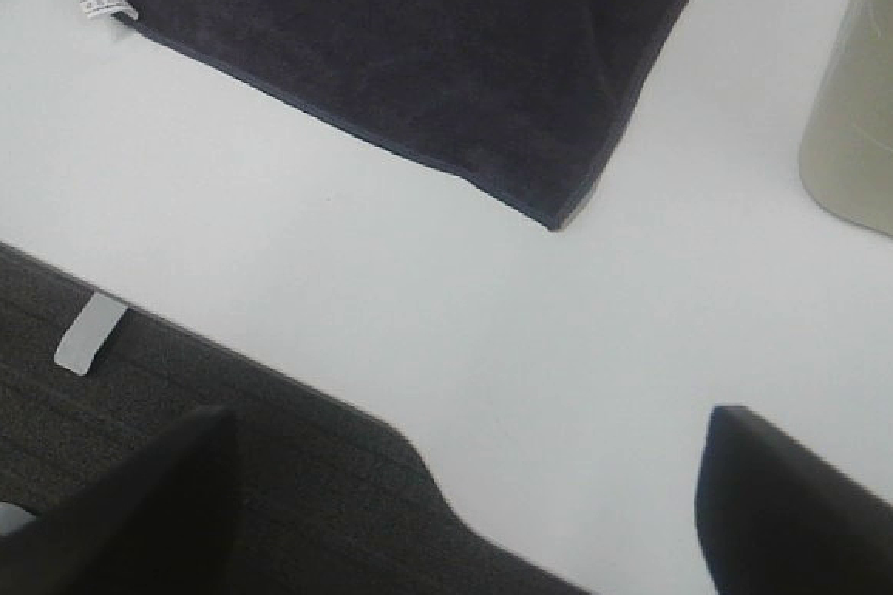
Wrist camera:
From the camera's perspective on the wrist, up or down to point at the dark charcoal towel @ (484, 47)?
The gripper should go up.

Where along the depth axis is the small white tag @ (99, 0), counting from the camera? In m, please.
It's about 0.439 m away.

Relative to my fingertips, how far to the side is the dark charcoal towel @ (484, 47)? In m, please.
It's 0.016 m to the right.

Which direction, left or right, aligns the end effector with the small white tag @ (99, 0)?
From what I can see, left.

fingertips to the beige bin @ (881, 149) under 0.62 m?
yes

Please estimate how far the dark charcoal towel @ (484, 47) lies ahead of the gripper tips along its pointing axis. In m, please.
Close to 0.339 m.

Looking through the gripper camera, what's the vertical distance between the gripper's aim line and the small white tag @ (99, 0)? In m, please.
Roughly 0.052 m up.

